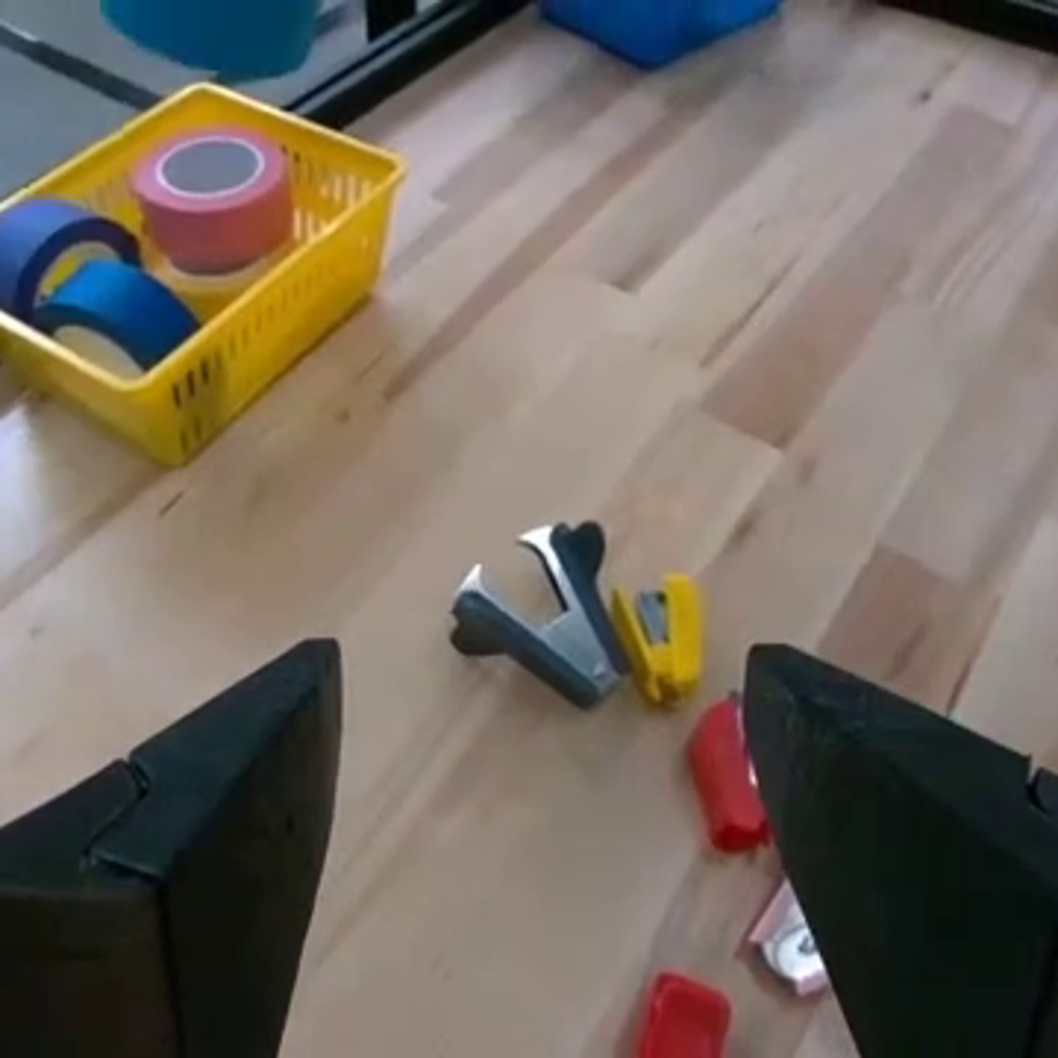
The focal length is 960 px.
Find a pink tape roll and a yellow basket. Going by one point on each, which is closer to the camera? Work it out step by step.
Pink tape roll: pixel (213, 192), depth: about 36.6 cm
Yellow basket: pixel (168, 407), depth: about 31.8 cm
Depths: 31.8 < 36.6
Answer: yellow basket
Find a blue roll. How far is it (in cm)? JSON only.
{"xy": [45, 224], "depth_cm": 33.5}
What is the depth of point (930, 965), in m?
0.072
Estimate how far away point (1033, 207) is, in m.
0.454
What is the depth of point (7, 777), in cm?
27.8
